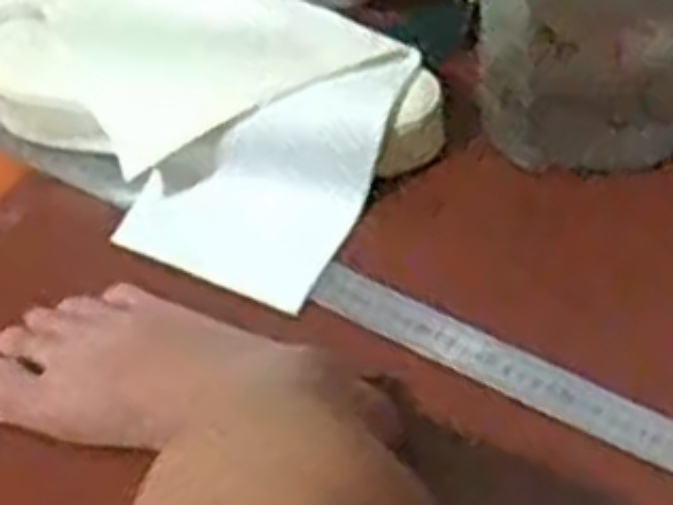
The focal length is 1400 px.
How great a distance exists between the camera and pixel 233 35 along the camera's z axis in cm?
93.1

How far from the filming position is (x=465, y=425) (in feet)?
2.703

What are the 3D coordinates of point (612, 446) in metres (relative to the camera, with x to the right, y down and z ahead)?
(0.161, 0.113, 0.804)

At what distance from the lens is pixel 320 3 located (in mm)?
947

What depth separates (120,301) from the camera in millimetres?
876

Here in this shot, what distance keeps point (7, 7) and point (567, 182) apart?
0.404m

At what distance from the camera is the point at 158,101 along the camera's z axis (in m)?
0.932

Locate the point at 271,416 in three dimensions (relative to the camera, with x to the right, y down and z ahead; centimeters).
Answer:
(-2.2, 5.9, 51.3)

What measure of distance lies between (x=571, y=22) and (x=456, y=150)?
12.7cm

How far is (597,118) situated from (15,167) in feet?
1.261

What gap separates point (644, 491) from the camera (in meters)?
0.789

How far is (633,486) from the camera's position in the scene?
790 mm

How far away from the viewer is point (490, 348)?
85.1cm

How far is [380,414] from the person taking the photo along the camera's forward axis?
81.0 centimetres

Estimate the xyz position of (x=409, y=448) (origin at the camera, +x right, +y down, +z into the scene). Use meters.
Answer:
(0.044, 0.114, 0.819)
